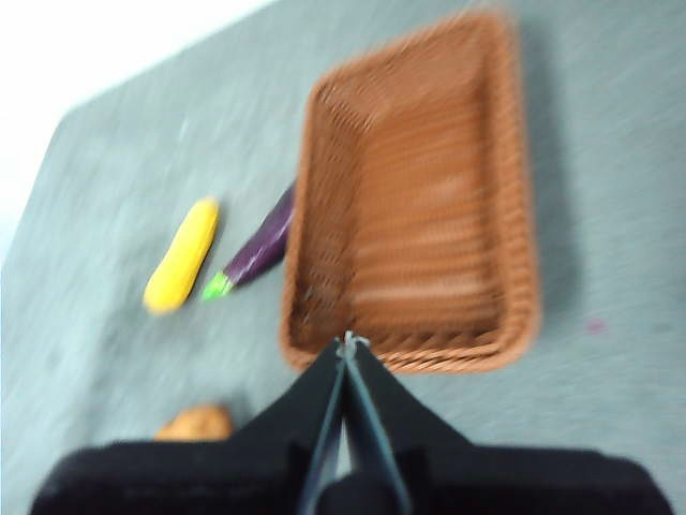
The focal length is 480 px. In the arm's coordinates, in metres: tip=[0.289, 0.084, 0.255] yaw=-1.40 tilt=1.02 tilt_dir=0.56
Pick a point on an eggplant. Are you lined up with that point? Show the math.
Eggplant: at (258, 247)
Where the gripper would land if lowered straight down: (557, 478)
Gap right in the picture: about -0.231 m
Gap up in the picture: about 0.217 m
Picture right, in the arm's axes = (cos(yaw), sin(yaw)) = (cos(-1.40), sin(-1.40)) = (0.170, -0.985)
Picture up, in the arm's axes = (-sin(yaw), cos(yaw)) = (0.985, 0.170)
Move = gap right * picture right + gap up * picture up = -0.231 * (0.170, -0.985) + 0.217 * (0.985, 0.170) = (0.174, 0.264) m
Target = tip + move = (0.289, 0.084) + (0.174, 0.264) = (0.463, 0.348) m
Distance to move = sqrt(0.174^2 + 0.264^2) = 0.316 m
Lined up (within 0.02 m)? 0.316 >= 0.02, so no
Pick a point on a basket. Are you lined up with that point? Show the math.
Basket: at (414, 205)
Where the gripper would land if lowered straight down: (557, 478)
Gap right in the picture: about -0.069 m
Gap up in the picture: about 0.218 m
Picture right, in the arm's axes = (cos(yaw), sin(yaw)) = (cos(-1.40), sin(-1.40)) = (0.170, -0.985)
Picture up, in the arm's axes = (-sin(yaw), cos(yaw)) = (0.985, 0.170)
Move = gap right * picture right + gap up * picture up = -0.069 * (0.170, -0.985) + 0.218 * (0.985, 0.170) = (0.203, 0.105) m
Target = tip + move = (0.289, 0.084) + (0.203, 0.105) = (0.492, 0.189) m
Distance to move = sqrt(0.203^2 + 0.105^2) = 0.229 m
Lined up (within 0.02 m)? 0.229 >= 0.02, so no
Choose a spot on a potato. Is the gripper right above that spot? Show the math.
Potato: at (196, 423)
Where the gripper would land if lowered straight down: (557, 478)
Gap right in the picture: about -0.285 m
Gap up in the picture: about 0.054 m
Picture right, in the arm's axes = (cos(yaw), sin(yaw)) = (cos(-1.40), sin(-1.40)) = (0.170, -0.985)
Picture up, in the arm's axes = (-sin(yaw), cos(yaw)) = (0.985, 0.170)
Move = gap right * picture right + gap up * picture up = -0.285 * (0.170, -0.985) + 0.054 * (0.985, 0.170) = (0.005, 0.290) m
Target = tip + move = (0.289, 0.084) + (0.005, 0.290) = (0.294, 0.374) m
Distance to move = sqrt(0.005^2 + 0.290^2) = 0.290 m
Lined up (within 0.02 m)? 0.290 >= 0.02, so no
